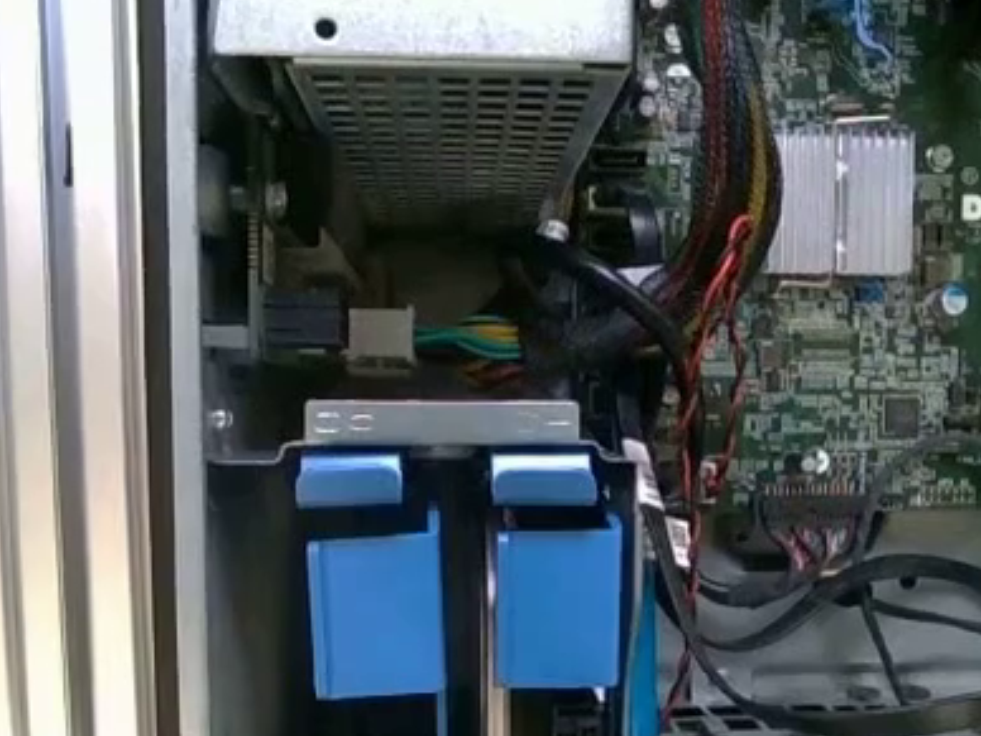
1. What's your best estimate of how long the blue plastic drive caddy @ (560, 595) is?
3.9 cm
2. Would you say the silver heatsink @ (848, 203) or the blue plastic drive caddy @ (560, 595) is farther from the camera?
the silver heatsink
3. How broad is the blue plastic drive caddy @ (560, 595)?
2.1 cm
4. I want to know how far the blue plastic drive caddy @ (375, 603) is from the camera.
16.2 cm
